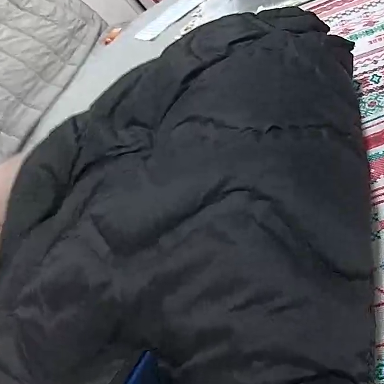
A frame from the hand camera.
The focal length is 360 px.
<question>Determine whether the surface at (319, 277) is located at a distance greater than 9.2 inches from the camera. Write 1 for yes and 0 for no.</question>
<answer>0</answer>
<question>Find the depth of the surface at (365, 77). (Unit: inches) Reply in plain English.</question>
<answer>The distance from the camera to the surface at (365, 77) is 10.7 inches.</answer>
<question>Depth reading at the surface at (233, 3)? (Unit: inches) Reply in plain English.</question>
<answer>The distance from the camera to the surface at (233, 3) is 24.6 inches.</answer>
